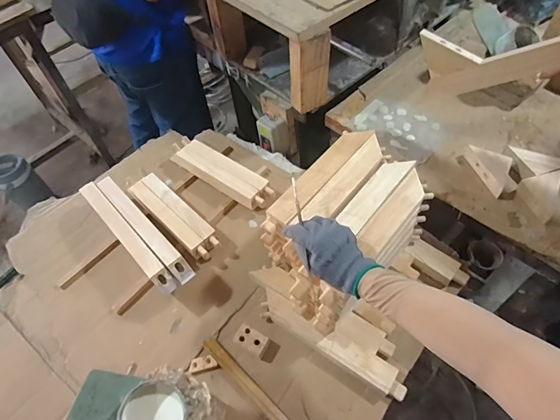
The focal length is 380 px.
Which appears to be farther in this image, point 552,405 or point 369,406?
point 369,406

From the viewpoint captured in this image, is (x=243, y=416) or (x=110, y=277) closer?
(x=243, y=416)

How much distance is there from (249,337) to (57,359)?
0.36 meters

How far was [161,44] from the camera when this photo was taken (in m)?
1.03

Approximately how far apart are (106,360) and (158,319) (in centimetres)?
11.2

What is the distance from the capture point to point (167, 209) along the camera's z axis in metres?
0.80

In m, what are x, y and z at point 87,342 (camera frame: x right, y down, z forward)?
(-0.364, 0.249, 0.718)

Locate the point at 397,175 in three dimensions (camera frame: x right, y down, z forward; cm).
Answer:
(20.1, -6.0, 65.4)

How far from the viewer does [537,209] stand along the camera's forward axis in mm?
689

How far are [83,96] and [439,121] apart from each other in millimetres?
2152

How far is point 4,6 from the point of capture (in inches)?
55.10

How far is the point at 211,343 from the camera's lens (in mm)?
679

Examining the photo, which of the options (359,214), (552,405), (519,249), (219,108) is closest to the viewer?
(552,405)

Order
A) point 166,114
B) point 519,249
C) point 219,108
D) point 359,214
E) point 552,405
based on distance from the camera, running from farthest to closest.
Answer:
point 219,108, point 166,114, point 519,249, point 359,214, point 552,405

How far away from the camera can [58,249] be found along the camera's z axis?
840 mm

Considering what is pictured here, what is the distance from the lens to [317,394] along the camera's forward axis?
25.35 inches

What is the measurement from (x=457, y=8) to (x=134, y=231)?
110.2 centimetres

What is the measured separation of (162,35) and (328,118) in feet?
1.69

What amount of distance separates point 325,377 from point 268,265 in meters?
0.23

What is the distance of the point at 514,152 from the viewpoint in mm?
745

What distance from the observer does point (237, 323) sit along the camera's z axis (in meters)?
0.71

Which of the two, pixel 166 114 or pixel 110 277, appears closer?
pixel 110 277

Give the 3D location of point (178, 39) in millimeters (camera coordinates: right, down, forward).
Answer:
(-289, -486, 1080)
